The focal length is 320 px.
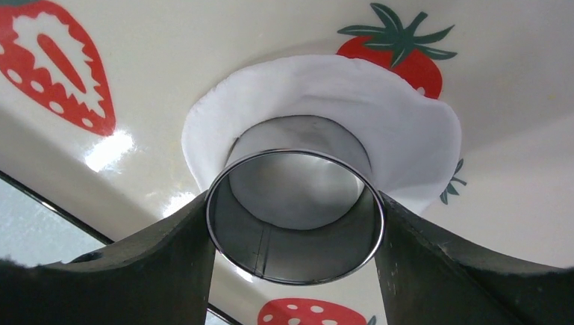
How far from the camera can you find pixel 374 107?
12.7 cm

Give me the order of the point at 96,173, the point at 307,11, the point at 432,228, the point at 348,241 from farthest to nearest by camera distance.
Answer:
the point at 96,173 > the point at 348,241 > the point at 307,11 > the point at 432,228

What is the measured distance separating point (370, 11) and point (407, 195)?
81 millimetres

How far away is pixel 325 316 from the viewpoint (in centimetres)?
21.2

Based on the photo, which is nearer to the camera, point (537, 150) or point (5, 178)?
point (537, 150)

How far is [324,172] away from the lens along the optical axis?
0.463 feet

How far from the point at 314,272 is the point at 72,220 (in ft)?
0.480

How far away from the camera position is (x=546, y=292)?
44mm

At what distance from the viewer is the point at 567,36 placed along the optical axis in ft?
0.367

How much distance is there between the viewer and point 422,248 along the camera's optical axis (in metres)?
0.085

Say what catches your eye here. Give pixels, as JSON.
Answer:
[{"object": "silvery round cutter ring", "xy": [295, 232]}]

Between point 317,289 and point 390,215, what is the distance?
0.107 metres

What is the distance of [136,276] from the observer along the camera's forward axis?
0.069m

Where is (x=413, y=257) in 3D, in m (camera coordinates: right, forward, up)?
(0.036, 0.090, -0.027)

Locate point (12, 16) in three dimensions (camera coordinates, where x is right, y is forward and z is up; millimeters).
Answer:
(-108, 128, 58)

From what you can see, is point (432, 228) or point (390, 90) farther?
point (390, 90)

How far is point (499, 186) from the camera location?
147 mm
